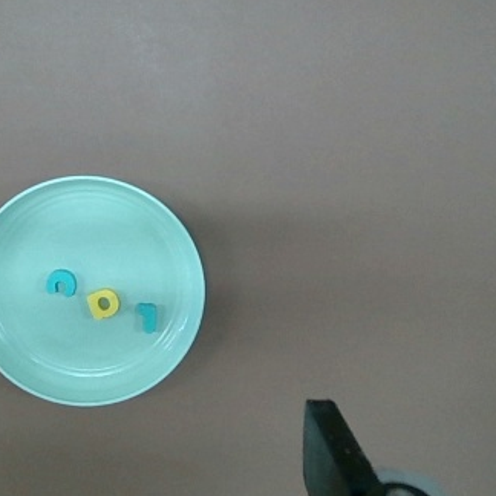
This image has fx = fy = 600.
Camera-to-green plate @ (x=9, y=322) range, in cm?
51.1 cm
Test item: indicate whether the green plate @ (x=9, y=322) is located left or right of the gripper.
Left
